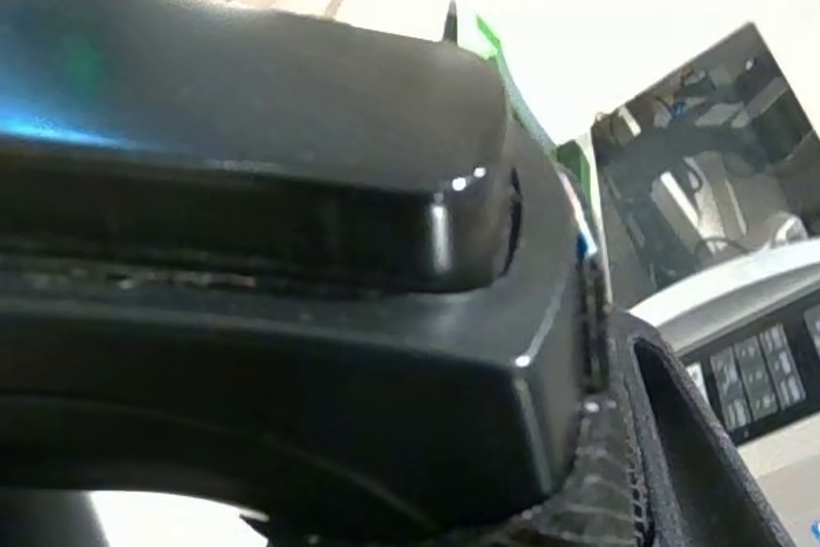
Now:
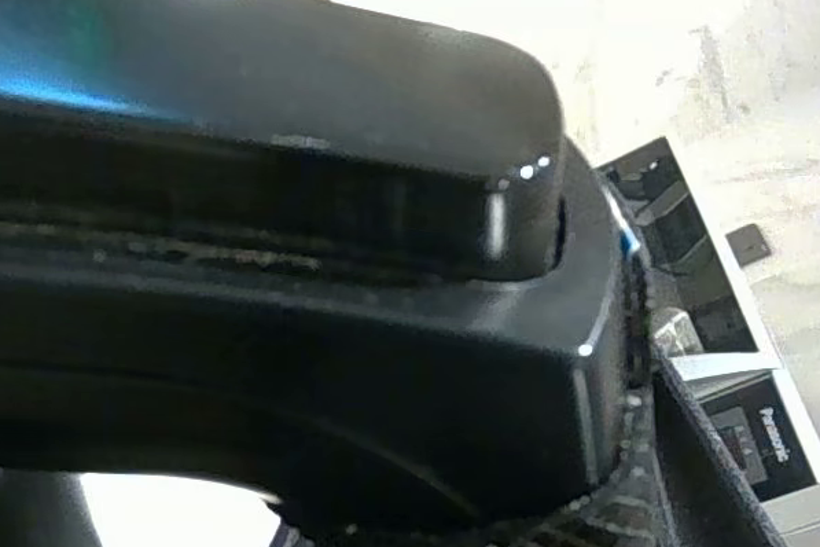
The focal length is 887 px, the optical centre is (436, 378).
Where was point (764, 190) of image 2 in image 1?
out of view
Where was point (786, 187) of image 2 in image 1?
out of view
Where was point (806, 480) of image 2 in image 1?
out of view
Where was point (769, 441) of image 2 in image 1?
out of view
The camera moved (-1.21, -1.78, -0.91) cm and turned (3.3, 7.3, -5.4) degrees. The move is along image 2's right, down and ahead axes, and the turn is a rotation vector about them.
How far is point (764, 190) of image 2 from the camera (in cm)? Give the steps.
Same point in image 1: out of view, so can't triangulate
Estimated depth ~ 130.3 cm
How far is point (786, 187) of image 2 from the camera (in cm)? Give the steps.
Same point in image 1: out of view, so can't triangulate
Estimated depth ~ 127.9 cm
